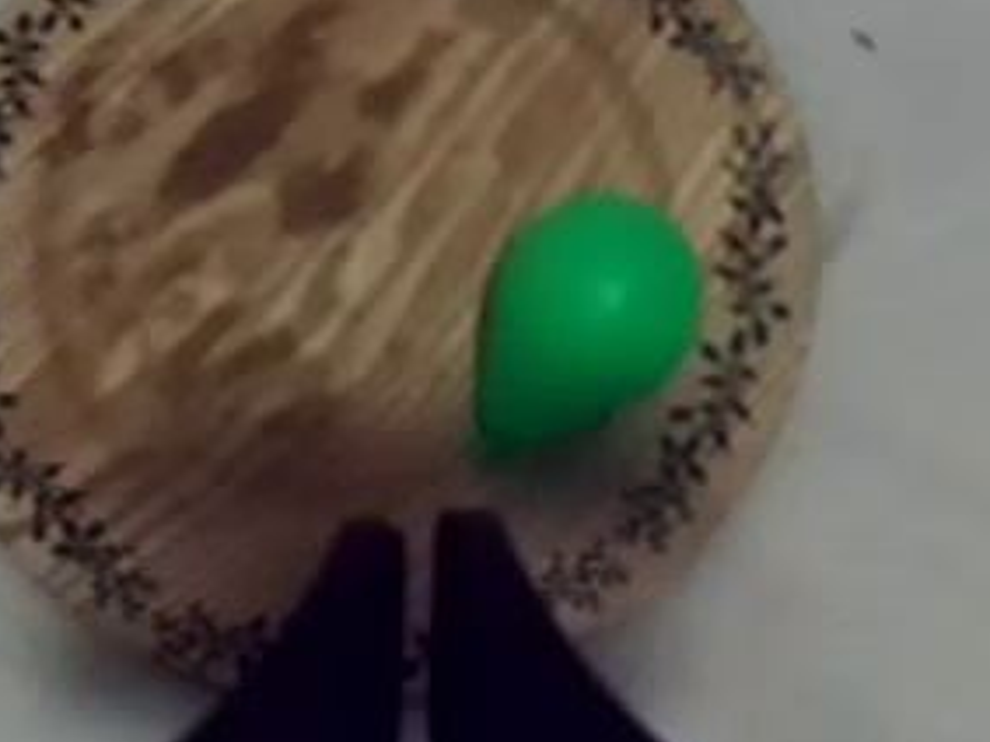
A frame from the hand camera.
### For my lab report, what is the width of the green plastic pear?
6.3 cm.

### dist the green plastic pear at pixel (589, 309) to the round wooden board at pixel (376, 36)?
14.2 cm.

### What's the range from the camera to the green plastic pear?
38.0 cm.

